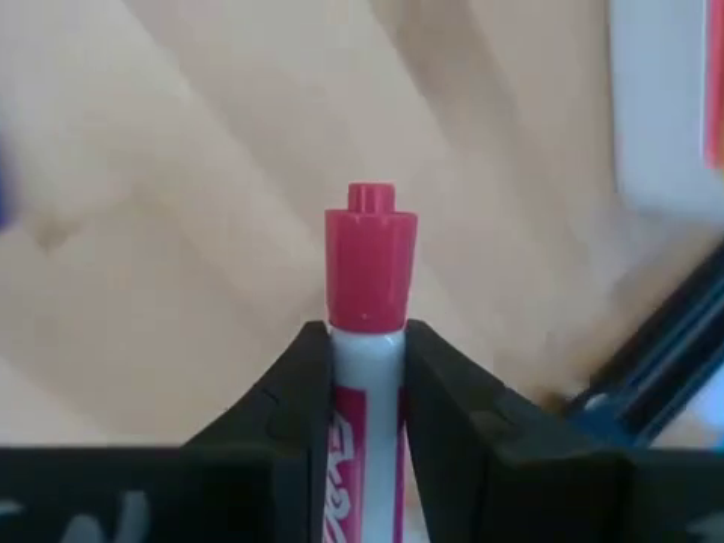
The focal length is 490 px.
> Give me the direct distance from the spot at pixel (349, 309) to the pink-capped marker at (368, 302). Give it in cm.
0.4cm
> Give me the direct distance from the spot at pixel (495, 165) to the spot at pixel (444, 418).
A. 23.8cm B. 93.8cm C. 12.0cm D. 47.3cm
A.
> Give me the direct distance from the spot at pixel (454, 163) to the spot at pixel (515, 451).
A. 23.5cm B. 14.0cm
A.
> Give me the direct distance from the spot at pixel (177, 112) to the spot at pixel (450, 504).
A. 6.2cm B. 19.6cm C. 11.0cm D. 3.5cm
B.
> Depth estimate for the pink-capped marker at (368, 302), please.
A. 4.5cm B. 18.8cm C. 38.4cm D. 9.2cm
D.
